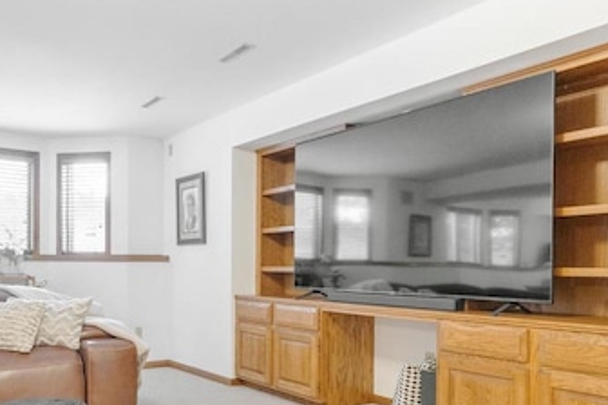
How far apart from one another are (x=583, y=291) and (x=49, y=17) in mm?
3239

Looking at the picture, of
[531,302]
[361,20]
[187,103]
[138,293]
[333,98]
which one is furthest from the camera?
[138,293]

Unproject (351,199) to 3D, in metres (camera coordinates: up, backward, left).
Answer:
(0.01, -3.98, -0.32)

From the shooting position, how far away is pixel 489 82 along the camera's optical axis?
333 centimetres

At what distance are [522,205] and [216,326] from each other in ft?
10.4

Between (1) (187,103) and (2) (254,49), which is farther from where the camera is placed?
(1) (187,103)

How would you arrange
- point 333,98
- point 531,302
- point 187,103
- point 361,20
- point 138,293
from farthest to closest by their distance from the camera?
point 138,293 → point 187,103 → point 333,98 → point 361,20 → point 531,302

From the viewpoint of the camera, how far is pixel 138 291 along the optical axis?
230 inches

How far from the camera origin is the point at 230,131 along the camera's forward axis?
514 cm

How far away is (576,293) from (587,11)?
1.37 metres

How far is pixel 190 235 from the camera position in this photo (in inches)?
222

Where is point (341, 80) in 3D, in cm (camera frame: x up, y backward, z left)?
(82, -402, -24)

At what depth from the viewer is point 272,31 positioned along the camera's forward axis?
11.4ft

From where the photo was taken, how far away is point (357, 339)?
14.0 ft

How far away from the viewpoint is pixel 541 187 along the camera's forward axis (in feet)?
9.30

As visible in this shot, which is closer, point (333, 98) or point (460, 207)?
point (460, 207)

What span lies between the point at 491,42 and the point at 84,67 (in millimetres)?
2660

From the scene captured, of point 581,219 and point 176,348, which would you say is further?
point 176,348

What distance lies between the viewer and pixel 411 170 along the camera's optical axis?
3540 mm

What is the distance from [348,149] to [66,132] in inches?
136

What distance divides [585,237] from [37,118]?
4.71m

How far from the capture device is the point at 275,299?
4510 mm

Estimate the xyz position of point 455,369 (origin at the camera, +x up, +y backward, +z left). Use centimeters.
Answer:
(-91, -305, -81)
